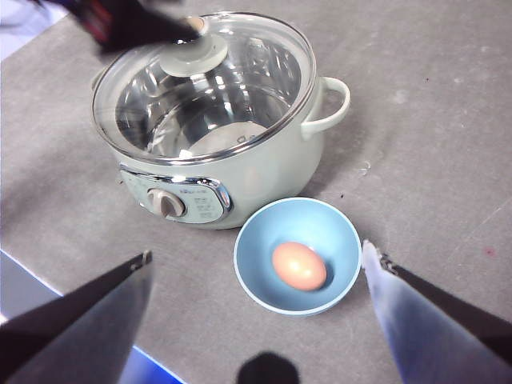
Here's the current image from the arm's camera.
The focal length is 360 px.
**Would moving the gripper 18 inches in its pointing direction leave it still before the brown egg? (Y/N)**
N

**L/R offset to the knob at column 166, row 203 from the tips? Reply in plain English.**
3.7 inches left or so.

**Is the brown egg positioned to the left or right of the gripper in this frame? Reply in plain English.**
The answer is right.

**How much farther forward along the gripper's pointing direction is the knob at column 166, row 203 than the fingertips? Reply in plain English.**
Roughly 8.2 inches ahead of the tips.

